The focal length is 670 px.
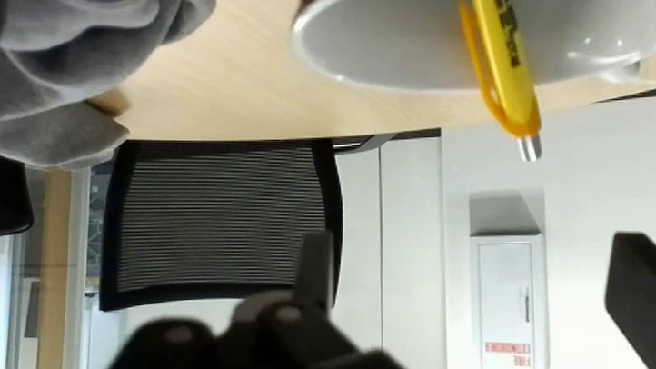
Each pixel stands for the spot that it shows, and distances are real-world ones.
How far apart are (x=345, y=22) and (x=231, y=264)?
118.4cm

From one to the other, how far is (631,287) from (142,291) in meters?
1.224

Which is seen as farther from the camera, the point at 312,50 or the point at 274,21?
the point at 274,21

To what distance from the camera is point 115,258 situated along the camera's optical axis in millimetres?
1287

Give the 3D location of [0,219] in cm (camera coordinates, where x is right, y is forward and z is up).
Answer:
(-75.3, 155.5, -8.1)

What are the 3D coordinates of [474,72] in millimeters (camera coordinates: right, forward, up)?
(43, 195, 33)

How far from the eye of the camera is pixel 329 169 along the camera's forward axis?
4.487 ft

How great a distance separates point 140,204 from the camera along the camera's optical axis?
4.292 feet

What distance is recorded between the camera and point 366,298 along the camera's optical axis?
373.2 cm

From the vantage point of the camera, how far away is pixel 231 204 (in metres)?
1.330

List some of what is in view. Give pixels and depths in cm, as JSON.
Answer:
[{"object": "yellow pen", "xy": [507, 49], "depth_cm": 16.7}]

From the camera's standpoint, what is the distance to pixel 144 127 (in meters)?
0.691

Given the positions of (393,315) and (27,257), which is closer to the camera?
(393,315)

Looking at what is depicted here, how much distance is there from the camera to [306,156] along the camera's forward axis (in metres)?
1.356

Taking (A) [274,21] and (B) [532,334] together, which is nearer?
(A) [274,21]

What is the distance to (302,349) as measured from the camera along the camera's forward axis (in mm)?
109

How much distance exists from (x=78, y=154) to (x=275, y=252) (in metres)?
0.779

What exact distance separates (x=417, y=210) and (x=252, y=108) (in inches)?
122.47
